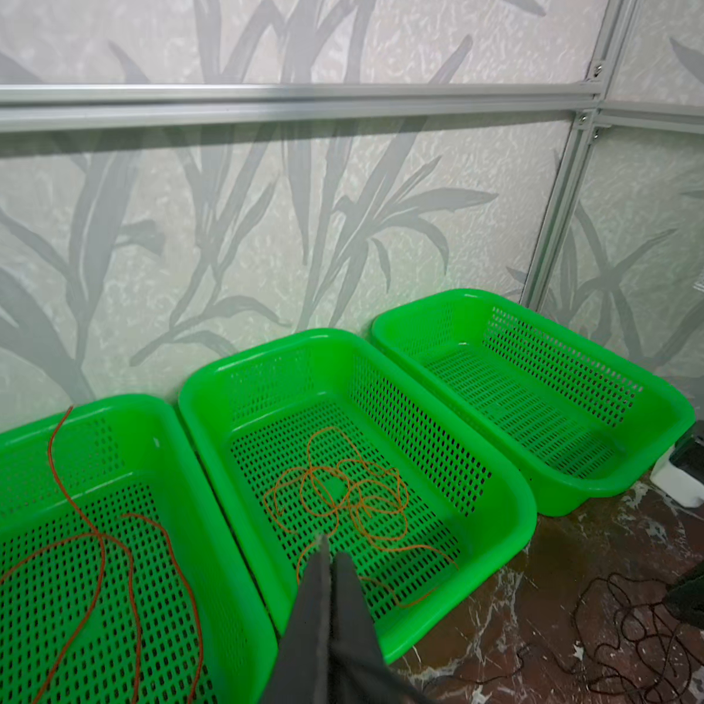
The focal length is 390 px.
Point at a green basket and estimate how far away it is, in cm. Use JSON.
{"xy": [577, 414], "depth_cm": 59.1}
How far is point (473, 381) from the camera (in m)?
0.652
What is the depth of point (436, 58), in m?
0.498
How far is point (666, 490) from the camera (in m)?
0.274
